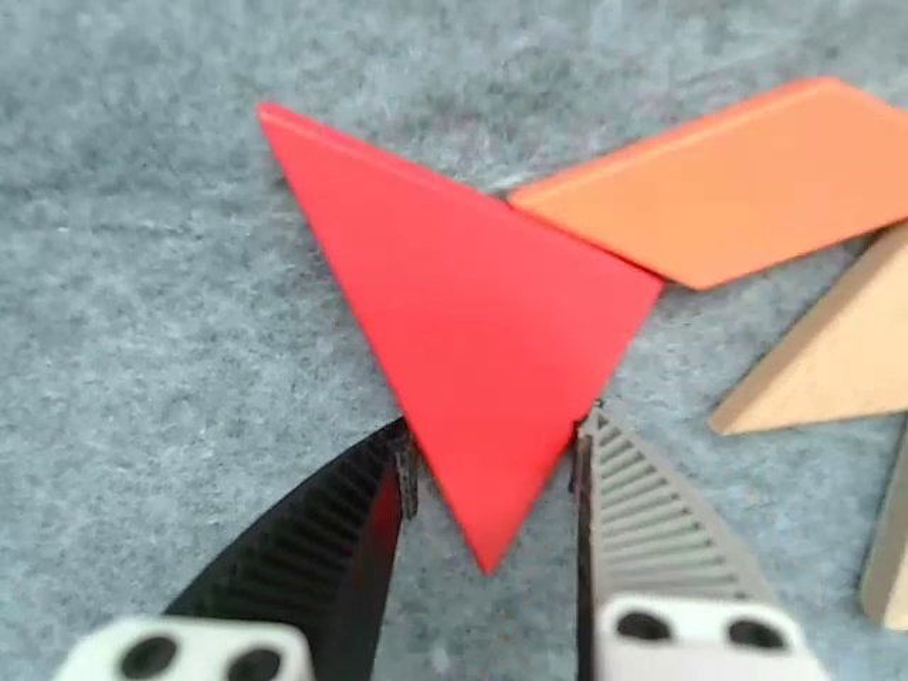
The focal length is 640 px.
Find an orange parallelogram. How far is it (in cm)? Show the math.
Position in the image: (792, 170)
Edges: (695, 122), (748, 273)
Size in the image = √((748 - 695)² + (273 - 122)²) = 160 px
Real size ≈ 2.4 cm
Depth = focal length · real size / size in the image = 640 · 2.4 / 160 = 9.6 cm
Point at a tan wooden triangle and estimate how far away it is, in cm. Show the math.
Position in the image: (840, 362)
Edges: (802, 318), (898, 410)
Size in the image = √((898 - 802)² + (410 - 318)²) = 133 px
Real size ≈ 2.2 cm
Depth = focal length · real size / size in the image = 640 · 2.2 / 133 = 10.6 cm
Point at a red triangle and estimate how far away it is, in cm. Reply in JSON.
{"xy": [500, 322], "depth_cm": 10.3}
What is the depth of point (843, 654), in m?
0.14
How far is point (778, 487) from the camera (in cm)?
12.5
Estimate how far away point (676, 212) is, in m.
0.10
